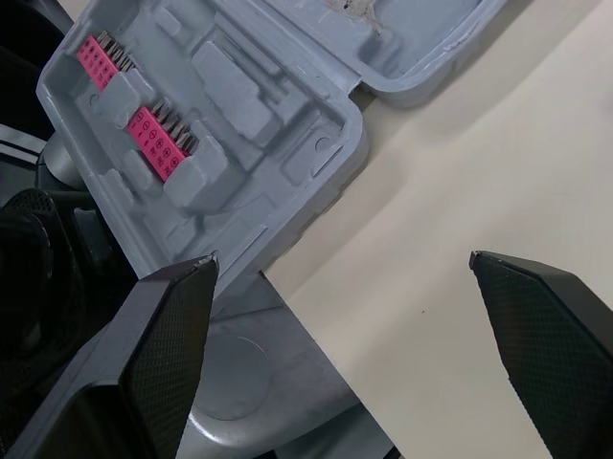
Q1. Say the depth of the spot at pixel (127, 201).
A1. Approx. 0.191 m.

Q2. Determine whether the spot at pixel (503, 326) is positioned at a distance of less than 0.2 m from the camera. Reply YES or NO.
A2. YES.

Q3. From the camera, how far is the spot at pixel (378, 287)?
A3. Approx. 0.146 m.

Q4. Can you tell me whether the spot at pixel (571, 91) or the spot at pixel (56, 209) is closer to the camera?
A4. The spot at pixel (571, 91).

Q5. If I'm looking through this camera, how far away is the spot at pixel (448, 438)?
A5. Approx. 0.128 m.

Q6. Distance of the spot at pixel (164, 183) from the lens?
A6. Approx. 0.187 m.

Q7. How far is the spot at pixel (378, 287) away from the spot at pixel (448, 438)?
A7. Approx. 0.056 m.

